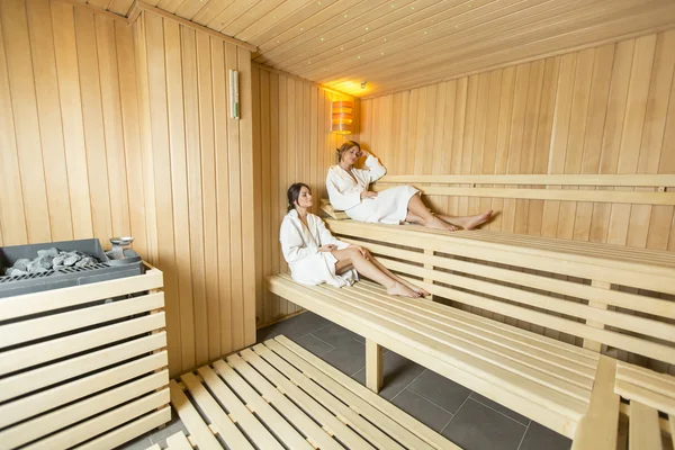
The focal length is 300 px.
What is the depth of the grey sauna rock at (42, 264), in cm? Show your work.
Opposite edges: (33, 263), (52, 263)
Real size ≈ 9.2 cm
Size in pixels = 52 - 33 = 19 px
Depth = focal length * real size / size in pixels = 300 * 9.2 / 19 = 145.3 cm
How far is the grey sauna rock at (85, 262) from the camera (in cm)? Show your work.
Opposite edges: (73, 265), (97, 262)
Real size ≈ 11.6 cm
Size in pixels = sqrt((97 - 73)^2 + (265 - 262)^2) = 24 px
Depth = focal length * real size / size in pixels = 300 * 11.6 / 24 = 145.0 cm
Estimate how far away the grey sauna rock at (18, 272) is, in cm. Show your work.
Opposite edges: (5, 272), (28, 273)
Real size ≈ 10.3 cm
Size in pixels = sqrt((28 - 5)^2 + (273 - 272)^2) = 23 px
Depth = focal length * real size / size in pixels = 300 * 10.3 / 23 = 134.3 cm
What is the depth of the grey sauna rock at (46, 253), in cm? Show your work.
Opposite edges: (37, 254), (59, 250)
Real size ≈ 11.2 cm
Size in pixels = sqrt((59 - 37)^2 + (254 - 250)^2) = 22 px
Depth = focal length * real size / size in pixels = 300 * 11.2 / 22 = 152.7 cm
